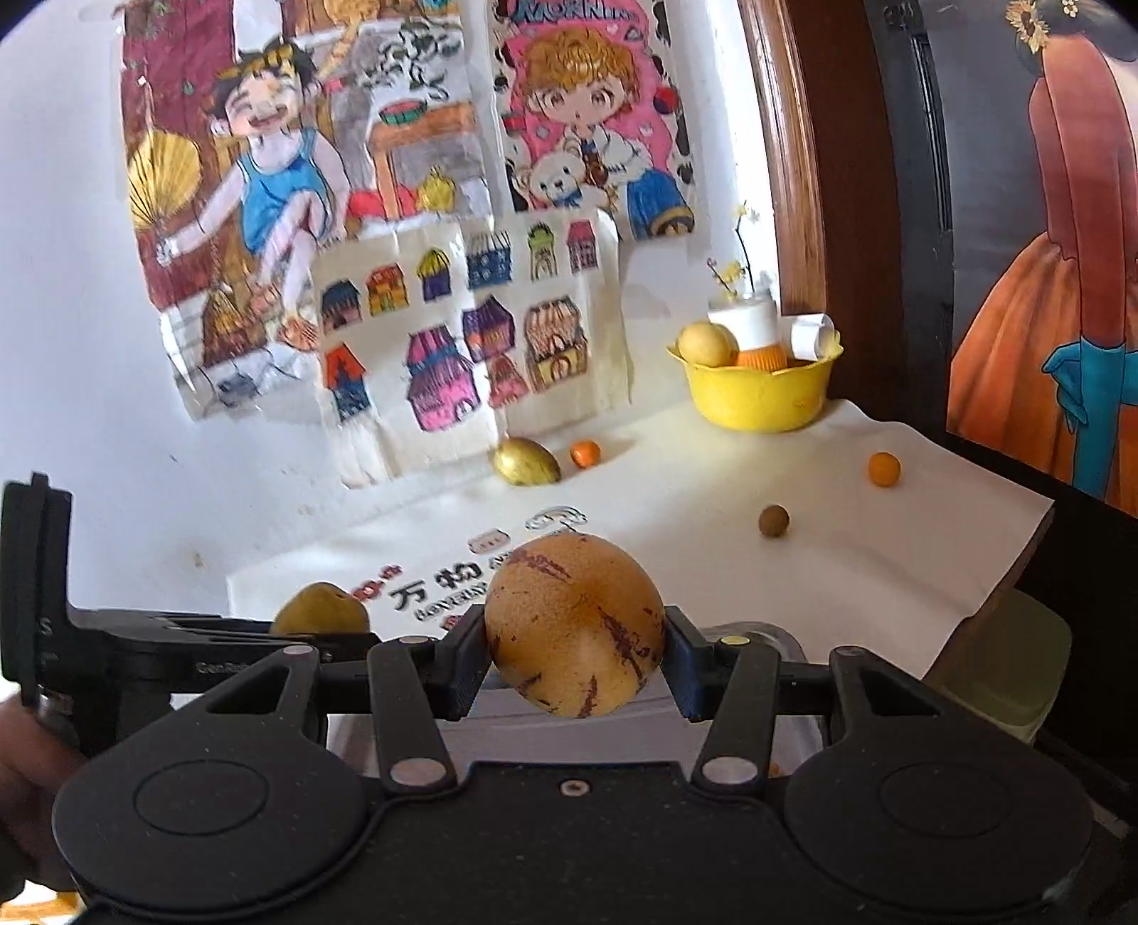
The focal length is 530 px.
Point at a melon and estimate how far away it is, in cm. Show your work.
Location: (575, 615)
Edges: (521, 693), (627, 554)
Size in pixels = sqrt((627 - 521)^2 + (693 - 554)^2) = 175 px
Physical size: about 4.0 cm
Distance from the camera = focal length * physical size / size in pixels = 530 * 4.0 / 175 = 12.1 cm
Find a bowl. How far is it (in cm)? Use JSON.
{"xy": [732, 396], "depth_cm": 56.1}
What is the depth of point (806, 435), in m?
0.58
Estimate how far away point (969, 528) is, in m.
0.38
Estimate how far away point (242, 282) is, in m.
0.41
